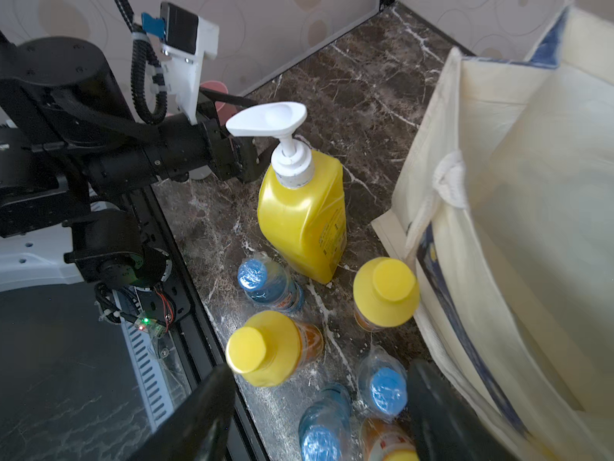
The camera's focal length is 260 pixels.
how far to the yellow dish soap bottle at <302, 216> from the fingertips
I need it in metres.

0.151 m, roughly.

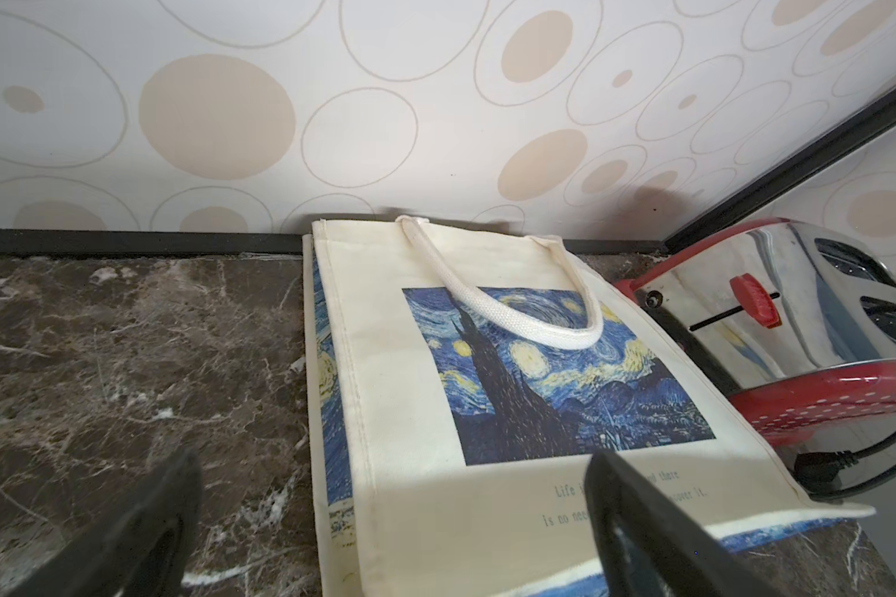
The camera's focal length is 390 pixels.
how far to the bag at <474, 414> from the fingertips
I need it in metres.

0.160 m, roughly.

